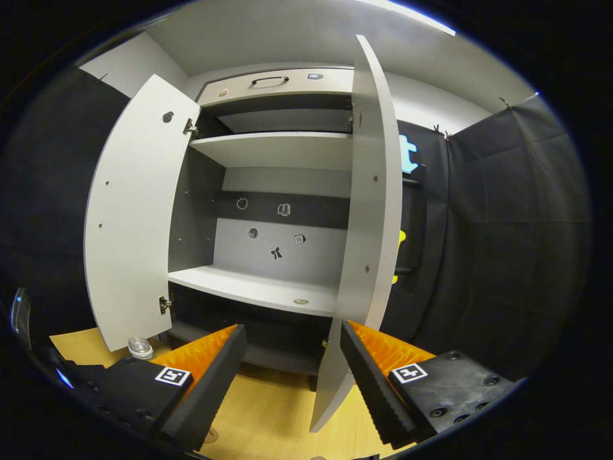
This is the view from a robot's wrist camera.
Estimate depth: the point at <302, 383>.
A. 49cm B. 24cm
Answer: A. 49cm
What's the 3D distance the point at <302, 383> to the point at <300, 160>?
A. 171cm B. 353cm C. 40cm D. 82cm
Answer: D. 82cm
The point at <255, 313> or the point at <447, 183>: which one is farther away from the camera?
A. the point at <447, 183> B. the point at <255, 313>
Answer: A. the point at <447, 183>
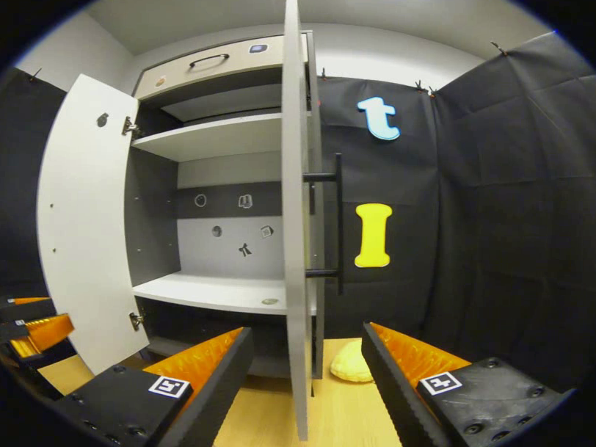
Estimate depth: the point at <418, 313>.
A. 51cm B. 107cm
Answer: B. 107cm
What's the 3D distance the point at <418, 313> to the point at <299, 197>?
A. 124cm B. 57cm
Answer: A. 124cm
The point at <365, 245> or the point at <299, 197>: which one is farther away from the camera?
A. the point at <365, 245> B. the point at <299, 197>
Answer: A. the point at <365, 245>
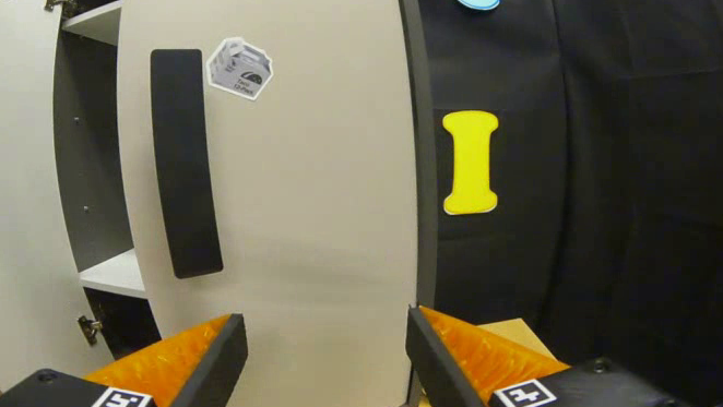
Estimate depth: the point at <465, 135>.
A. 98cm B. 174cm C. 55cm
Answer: A. 98cm
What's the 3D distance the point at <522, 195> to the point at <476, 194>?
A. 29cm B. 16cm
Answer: B. 16cm
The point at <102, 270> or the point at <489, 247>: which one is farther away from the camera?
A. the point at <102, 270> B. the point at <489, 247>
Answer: B. the point at <489, 247>
